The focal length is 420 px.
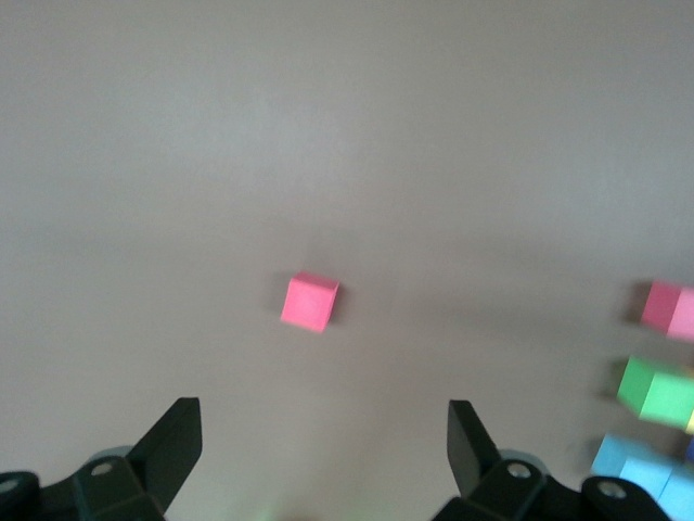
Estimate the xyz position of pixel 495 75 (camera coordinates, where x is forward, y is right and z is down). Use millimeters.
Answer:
(555, 192, -252)

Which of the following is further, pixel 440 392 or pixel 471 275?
pixel 440 392

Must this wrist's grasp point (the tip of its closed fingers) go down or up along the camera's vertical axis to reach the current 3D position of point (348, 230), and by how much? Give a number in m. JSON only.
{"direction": "up", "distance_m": 0.112}

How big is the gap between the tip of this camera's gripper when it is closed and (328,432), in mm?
556

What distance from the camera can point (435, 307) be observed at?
24.46 inches

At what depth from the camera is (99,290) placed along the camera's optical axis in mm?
672

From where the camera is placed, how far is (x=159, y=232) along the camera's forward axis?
2.112 feet

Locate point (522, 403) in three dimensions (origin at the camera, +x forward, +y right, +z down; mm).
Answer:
(637, 262, 210)

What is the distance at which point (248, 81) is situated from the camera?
589 millimetres

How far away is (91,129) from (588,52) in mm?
705

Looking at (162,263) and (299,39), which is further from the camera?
(162,263)

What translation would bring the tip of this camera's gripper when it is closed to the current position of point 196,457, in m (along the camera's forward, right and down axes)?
(-0.014, -0.045, 0.007)

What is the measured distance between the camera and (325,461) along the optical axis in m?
0.69

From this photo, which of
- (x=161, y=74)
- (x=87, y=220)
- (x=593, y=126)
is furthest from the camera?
(x=87, y=220)

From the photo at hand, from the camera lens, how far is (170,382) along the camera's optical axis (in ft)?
2.27

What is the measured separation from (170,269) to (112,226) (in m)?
0.11

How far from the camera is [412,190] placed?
593 mm

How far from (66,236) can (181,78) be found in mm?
309

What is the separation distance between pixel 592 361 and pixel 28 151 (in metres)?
0.91

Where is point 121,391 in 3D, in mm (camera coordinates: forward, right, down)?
(702, -385, 212)

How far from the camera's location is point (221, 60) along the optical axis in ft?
1.93

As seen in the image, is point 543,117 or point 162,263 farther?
point 162,263

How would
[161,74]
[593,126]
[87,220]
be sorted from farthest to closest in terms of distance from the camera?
[87,220] → [161,74] → [593,126]

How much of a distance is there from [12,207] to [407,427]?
0.71 metres

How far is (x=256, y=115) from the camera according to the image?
0.60 meters

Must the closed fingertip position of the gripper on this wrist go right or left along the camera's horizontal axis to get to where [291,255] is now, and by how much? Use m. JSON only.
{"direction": "left", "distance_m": 0.078}

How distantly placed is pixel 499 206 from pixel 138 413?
66.9cm
